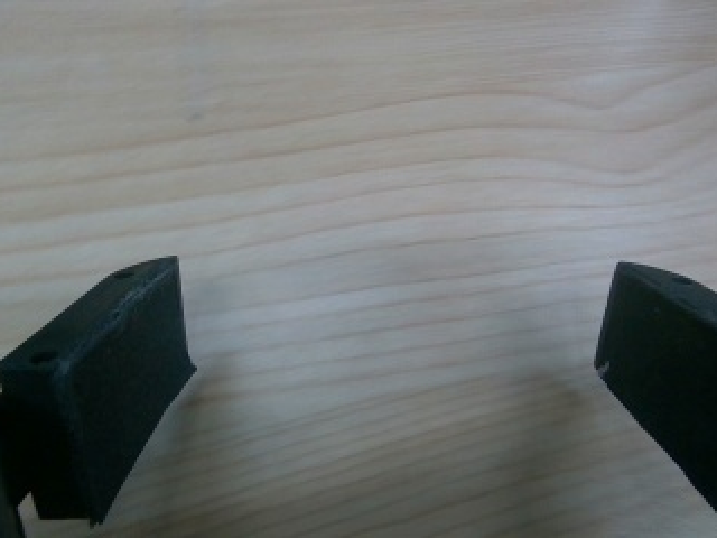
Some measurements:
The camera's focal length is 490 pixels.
<question>Depth of the surface at (388,294) from the viewer, in metres?</question>
<answer>0.115 meters</answer>
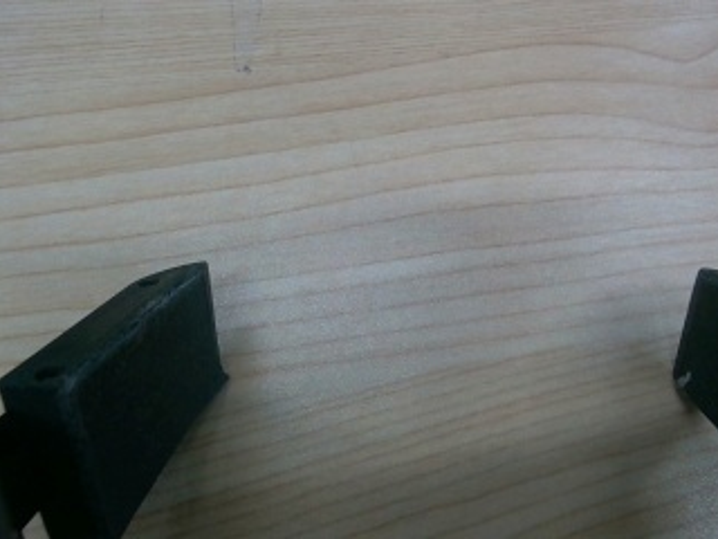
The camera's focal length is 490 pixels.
<question>Depth of the surface at (402,407) from the viewer, in metres?</question>
<answer>0.093 meters</answer>
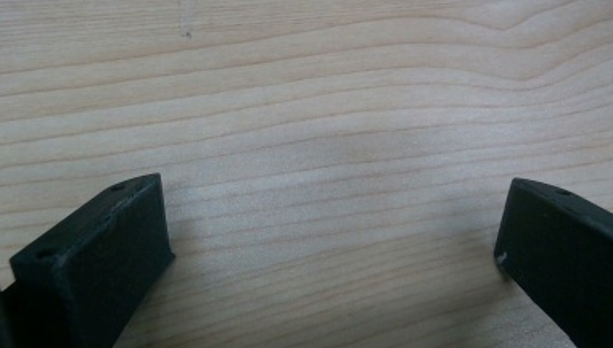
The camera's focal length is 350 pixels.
<question>Depth of the surface at (275,131) from the viewer, in metres?</question>
<answer>0.113 meters</answer>
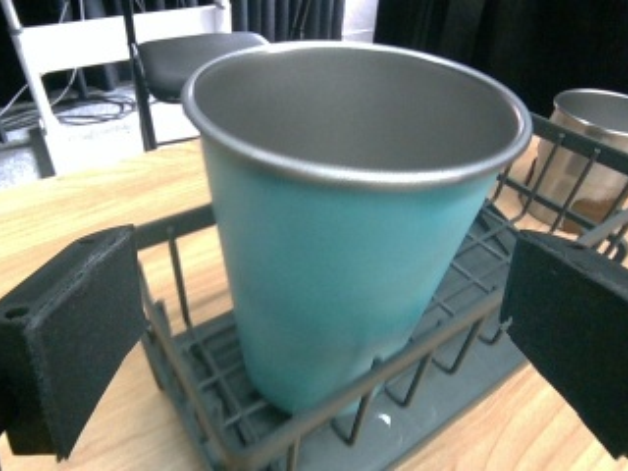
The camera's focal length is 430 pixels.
<question>Depth of the surface at (371,199) from the viewer, in metres?</question>
<answer>0.083 meters</answer>
